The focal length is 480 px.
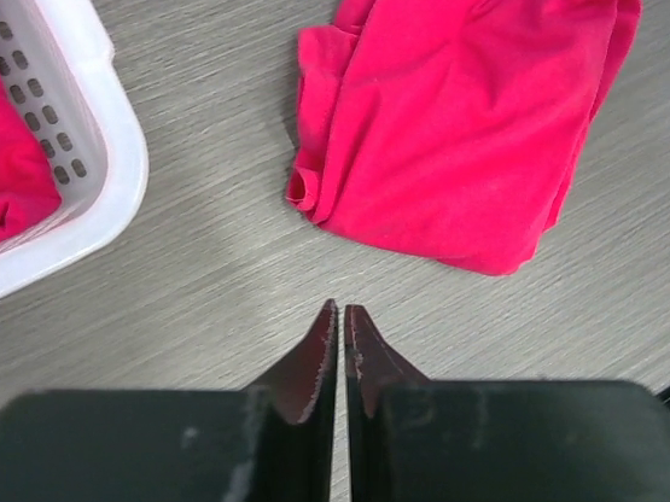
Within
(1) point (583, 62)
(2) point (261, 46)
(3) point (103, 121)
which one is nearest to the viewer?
(3) point (103, 121)

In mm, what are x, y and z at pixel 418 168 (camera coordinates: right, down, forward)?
(46, -46, 262)

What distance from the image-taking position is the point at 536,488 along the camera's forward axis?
30 mm

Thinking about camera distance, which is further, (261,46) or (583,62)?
(261,46)

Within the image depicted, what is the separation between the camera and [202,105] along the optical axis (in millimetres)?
282

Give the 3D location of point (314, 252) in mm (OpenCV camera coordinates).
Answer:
(-13, 1, 298)

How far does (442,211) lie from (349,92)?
8.4 cm

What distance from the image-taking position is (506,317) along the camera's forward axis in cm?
32.5

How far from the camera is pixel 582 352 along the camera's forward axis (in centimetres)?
33.8

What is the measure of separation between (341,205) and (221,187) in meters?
0.075

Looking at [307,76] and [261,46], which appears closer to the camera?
[307,76]

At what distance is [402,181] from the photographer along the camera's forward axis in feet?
0.861

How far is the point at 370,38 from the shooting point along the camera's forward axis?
26.5 centimetres

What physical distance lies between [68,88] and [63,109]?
0.037 ft

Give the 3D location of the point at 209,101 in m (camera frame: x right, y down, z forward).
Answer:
(-0.074, -0.088, 0.283)

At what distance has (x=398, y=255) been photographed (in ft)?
1.013

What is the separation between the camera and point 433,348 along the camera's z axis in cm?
31.6

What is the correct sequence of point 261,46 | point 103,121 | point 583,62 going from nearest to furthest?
point 103,121 < point 583,62 < point 261,46

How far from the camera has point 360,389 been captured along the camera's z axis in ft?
0.264

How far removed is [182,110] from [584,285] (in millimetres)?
297

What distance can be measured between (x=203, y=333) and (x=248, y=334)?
0.026m

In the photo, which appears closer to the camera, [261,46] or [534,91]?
[534,91]

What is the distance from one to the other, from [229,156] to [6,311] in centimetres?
15.1
